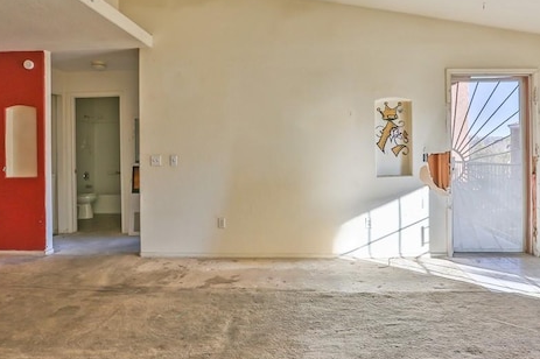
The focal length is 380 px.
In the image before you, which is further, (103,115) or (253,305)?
(103,115)

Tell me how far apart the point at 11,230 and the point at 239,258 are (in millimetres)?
2787

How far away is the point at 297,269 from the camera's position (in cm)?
393

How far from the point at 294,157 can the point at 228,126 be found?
32.8 inches

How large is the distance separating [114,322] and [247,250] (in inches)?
71.6

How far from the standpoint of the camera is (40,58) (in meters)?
4.55

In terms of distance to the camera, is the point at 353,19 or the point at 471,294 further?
the point at 353,19

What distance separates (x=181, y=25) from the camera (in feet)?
14.1

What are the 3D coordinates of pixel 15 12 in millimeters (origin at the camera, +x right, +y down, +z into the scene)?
(-2158, -1428, 3270)

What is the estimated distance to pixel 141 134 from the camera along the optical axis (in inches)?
173

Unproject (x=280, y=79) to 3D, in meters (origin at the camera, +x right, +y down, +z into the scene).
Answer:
(0.12, -1.12, 4.23)

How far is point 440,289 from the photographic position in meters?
3.27

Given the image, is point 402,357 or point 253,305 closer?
point 402,357

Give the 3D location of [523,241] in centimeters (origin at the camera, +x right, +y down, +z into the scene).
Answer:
(292, 72, 432)

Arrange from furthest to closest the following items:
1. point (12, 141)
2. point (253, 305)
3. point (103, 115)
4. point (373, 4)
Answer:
point (103, 115) → point (12, 141) → point (373, 4) → point (253, 305)

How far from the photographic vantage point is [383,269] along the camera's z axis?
386 centimetres

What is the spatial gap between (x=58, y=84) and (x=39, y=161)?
5.17 ft

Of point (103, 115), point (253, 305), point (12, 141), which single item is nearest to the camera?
point (253, 305)

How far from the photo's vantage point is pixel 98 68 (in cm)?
532

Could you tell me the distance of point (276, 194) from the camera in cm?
432

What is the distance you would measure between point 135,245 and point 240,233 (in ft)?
5.17

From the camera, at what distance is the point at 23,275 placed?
3.89m

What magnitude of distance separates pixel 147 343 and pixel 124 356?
17cm
